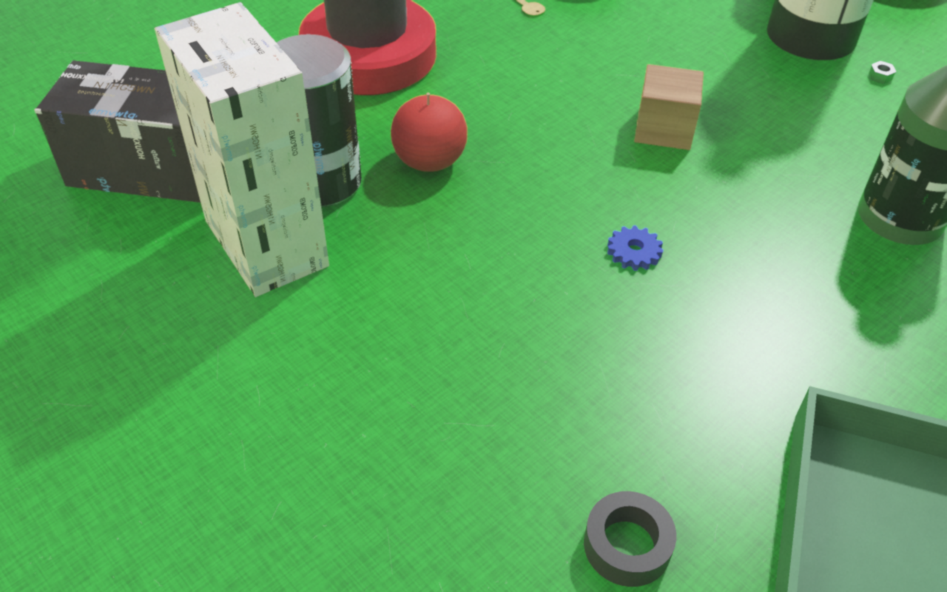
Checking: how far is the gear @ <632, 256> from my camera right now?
28.3 inches.
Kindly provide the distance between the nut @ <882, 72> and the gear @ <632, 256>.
13.9 inches.
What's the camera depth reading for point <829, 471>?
23.6 inches.
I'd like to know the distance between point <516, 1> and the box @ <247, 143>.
18.3 inches.
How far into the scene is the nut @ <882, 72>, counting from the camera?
34.7 inches.
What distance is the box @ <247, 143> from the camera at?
23.6 inches.
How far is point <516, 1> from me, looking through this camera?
38.3 inches.
